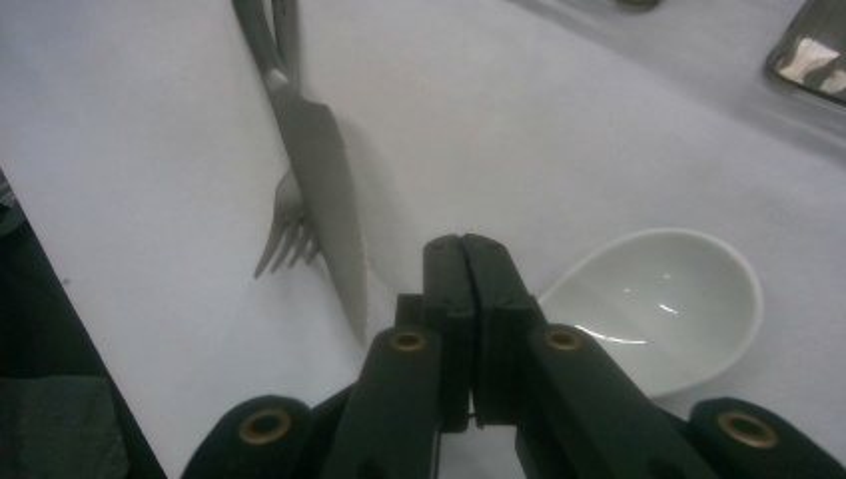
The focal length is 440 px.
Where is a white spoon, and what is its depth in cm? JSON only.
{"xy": [661, 294], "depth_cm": 11.4}
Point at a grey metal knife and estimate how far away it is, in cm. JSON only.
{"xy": [310, 132], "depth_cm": 16.2}
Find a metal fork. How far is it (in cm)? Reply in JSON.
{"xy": [292, 228], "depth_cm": 15.6}
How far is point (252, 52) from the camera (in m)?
0.211
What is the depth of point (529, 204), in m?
0.153
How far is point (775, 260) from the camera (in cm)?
13.3
